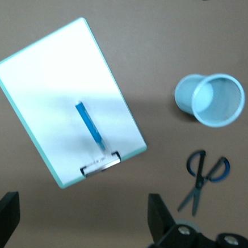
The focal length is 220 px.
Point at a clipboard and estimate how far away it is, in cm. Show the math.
Position in the image: (68, 100)
Edges: (36, 41), (100, 169)
Apparent span = sqrt((100 - 36)^2 + (169 - 41)^2) = 143 px
Real span: about 30.6 cm
Distance = focal length * real span / apparent span = 220 * 30.6 / 143 = 47.1 cm
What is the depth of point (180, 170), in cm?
50.0
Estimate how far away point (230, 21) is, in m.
0.436
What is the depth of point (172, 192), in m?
0.511
